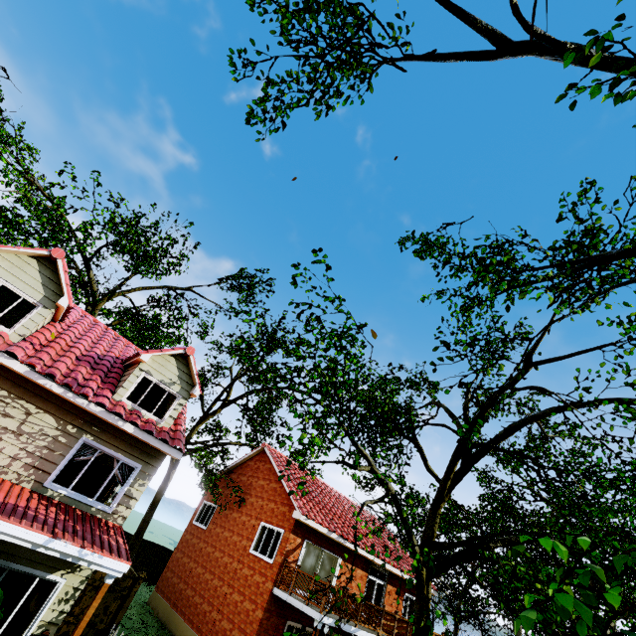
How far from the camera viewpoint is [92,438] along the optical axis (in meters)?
9.55

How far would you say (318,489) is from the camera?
2069cm

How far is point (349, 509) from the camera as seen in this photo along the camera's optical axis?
21844 millimetres

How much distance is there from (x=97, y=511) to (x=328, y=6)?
44.3 feet

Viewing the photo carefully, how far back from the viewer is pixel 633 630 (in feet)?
5.55

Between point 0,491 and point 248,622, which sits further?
point 248,622

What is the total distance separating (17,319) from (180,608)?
16587 millimetres

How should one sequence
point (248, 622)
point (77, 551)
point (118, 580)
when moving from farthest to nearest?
point (248, 622), point (118, 580), point (77, 551)

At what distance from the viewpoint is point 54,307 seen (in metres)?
9.62

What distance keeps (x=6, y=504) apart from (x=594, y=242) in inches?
583

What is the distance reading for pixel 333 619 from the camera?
12453mm

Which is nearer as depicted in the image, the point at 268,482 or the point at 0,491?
the point at 0,491

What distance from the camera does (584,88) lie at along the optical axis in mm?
3568

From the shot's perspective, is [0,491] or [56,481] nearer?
[0,491]

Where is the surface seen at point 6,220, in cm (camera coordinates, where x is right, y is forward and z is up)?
(-1493, 1524, 469)

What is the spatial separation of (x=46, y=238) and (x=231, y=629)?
20.7m

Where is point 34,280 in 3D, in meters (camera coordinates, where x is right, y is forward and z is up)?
(-8.43, 9.45, 1.11)

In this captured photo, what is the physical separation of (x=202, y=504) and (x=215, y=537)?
3515 mm

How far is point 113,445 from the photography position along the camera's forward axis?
32.3 ft

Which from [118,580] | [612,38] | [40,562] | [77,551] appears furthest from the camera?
[118,580]

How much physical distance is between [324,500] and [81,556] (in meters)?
14.7

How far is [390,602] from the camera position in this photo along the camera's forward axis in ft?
61.6

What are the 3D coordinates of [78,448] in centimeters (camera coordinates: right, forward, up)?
(-700, 927, -381)
